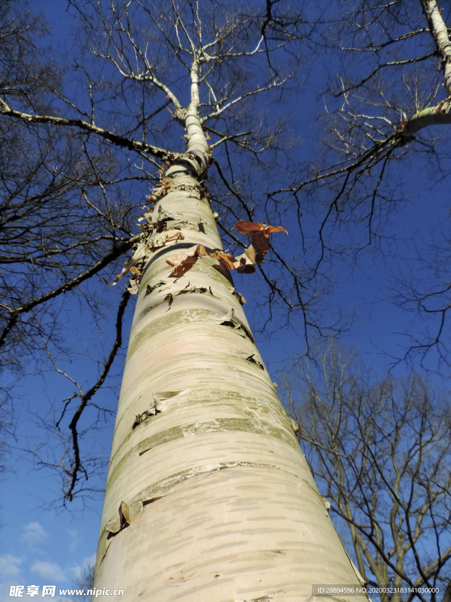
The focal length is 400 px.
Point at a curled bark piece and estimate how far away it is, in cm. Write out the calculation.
Pixel: (256, 239)
Endpoints: (256, 221), (256, 265)
Size in pixels = 265 - 221 = 44 px
Actual size ≈ 10.0 cm
Depth = focal length × actual size / size in pixels = 400 × 10.0 / 44 = 90.9 cm
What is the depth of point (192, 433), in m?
0.433
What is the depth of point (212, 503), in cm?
36.5
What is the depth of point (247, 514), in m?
0.357
